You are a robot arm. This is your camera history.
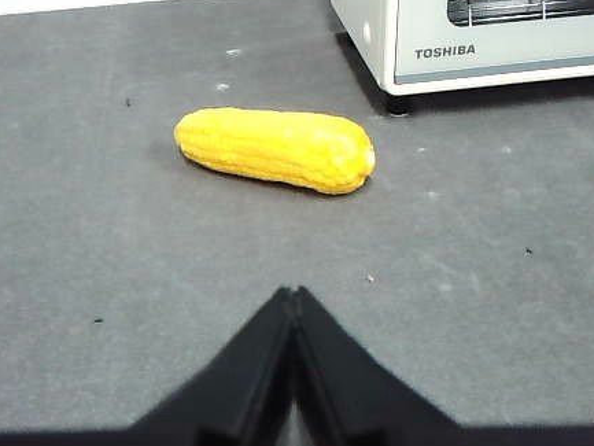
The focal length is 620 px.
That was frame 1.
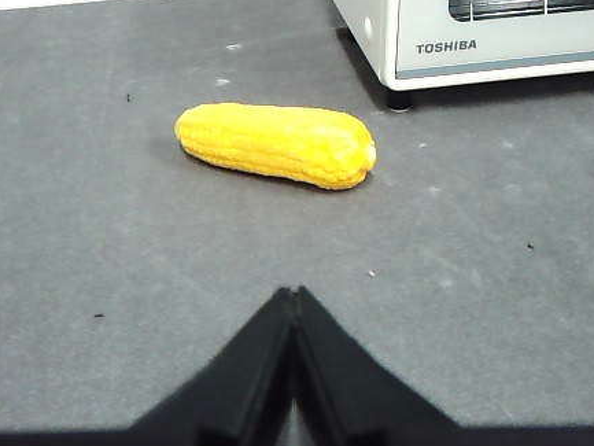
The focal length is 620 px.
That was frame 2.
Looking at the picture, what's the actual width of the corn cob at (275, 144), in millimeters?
41
